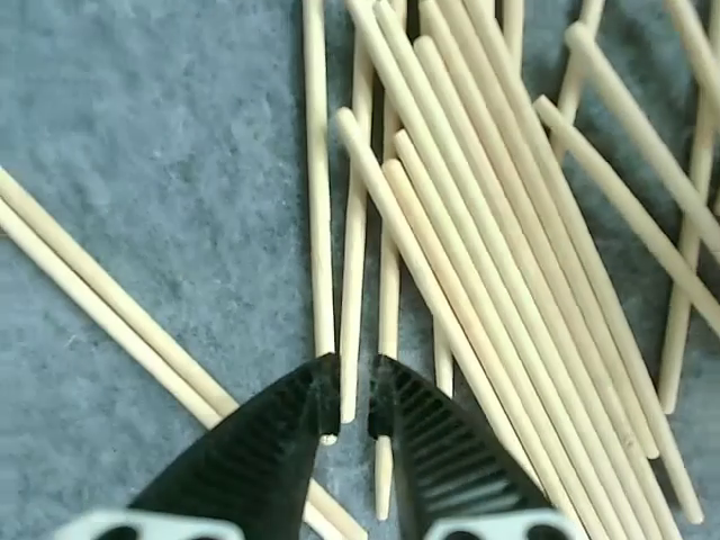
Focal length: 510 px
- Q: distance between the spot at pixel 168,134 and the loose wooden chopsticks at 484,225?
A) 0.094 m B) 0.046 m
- A)
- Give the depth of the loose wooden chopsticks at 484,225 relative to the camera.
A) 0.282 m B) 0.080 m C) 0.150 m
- C)
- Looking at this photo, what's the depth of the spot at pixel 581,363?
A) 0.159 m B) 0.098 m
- A)
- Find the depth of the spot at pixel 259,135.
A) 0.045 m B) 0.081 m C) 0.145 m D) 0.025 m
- C)
